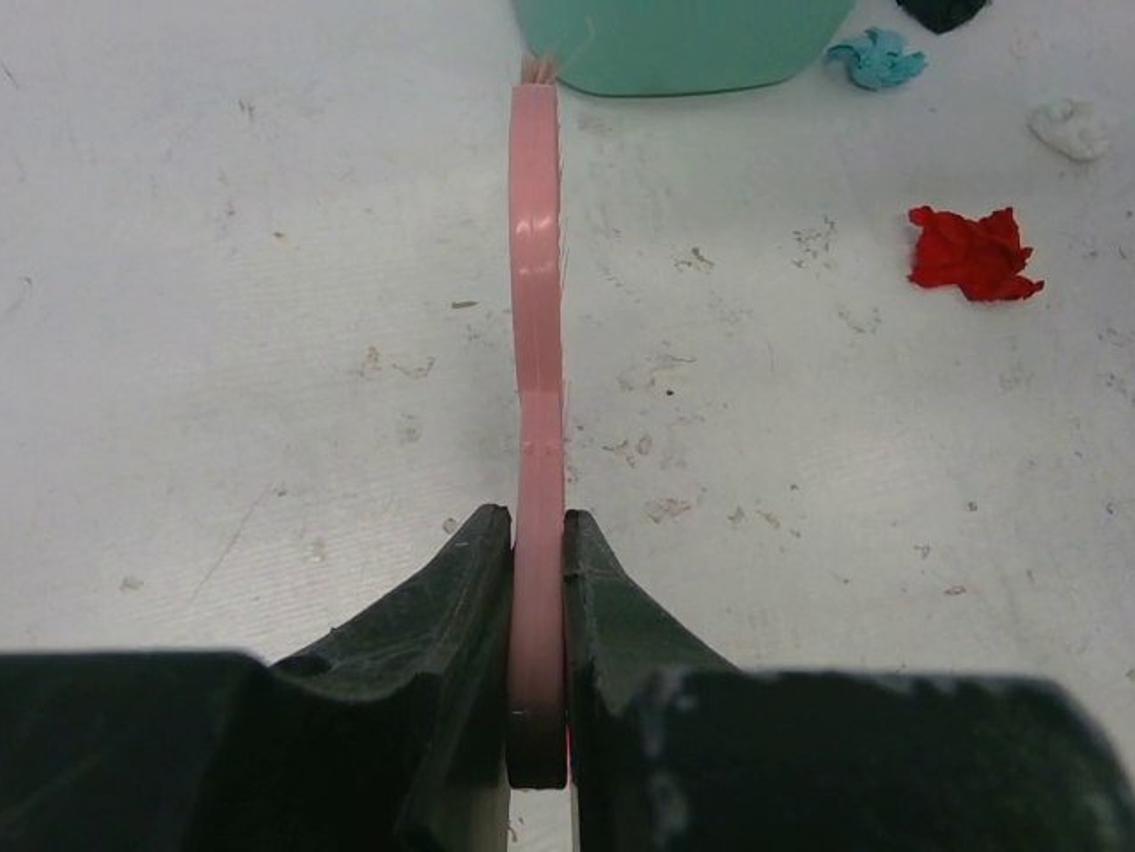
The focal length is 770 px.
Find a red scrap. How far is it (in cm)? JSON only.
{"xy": [969, 252], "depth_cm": 41.1}
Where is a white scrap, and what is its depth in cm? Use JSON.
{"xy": [1068, 123], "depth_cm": 45.1}
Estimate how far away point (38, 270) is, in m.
0.357
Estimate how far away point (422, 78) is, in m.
0.412
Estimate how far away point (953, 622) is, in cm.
36.6
